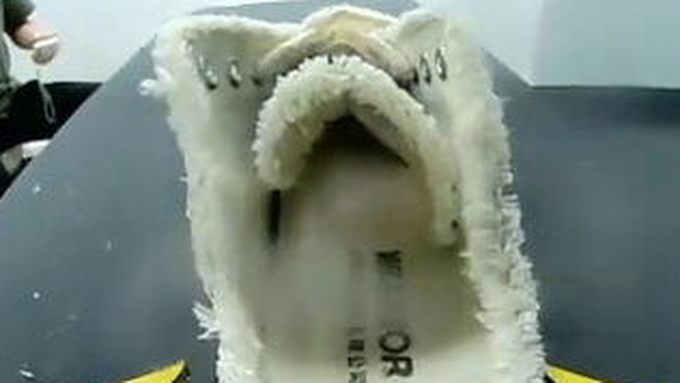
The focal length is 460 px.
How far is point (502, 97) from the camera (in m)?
0.319
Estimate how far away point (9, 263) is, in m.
0.178
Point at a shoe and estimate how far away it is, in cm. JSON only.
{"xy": [313, 100], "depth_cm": 11.5}
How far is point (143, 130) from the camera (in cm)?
28.6
